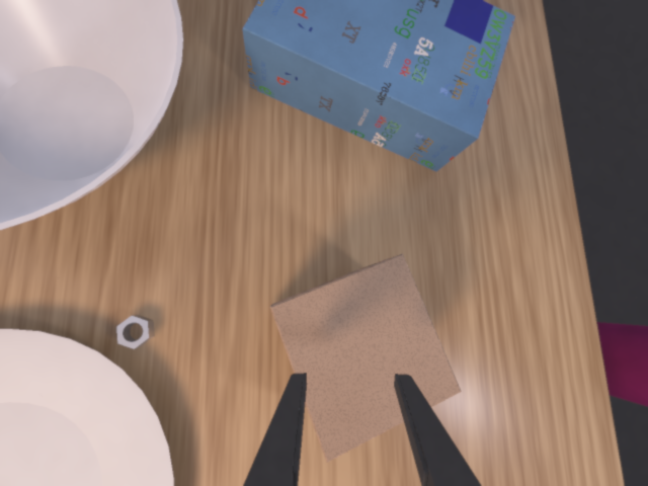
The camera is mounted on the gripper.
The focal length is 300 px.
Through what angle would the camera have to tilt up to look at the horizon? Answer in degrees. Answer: 77°.
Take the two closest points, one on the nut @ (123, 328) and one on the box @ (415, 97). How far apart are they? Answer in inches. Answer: 7.9 inches.
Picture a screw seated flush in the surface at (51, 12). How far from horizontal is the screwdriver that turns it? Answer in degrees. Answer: 37°.
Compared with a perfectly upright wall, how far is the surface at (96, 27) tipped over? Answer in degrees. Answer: 37°.
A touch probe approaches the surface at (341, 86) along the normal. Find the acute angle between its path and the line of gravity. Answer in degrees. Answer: 90°.
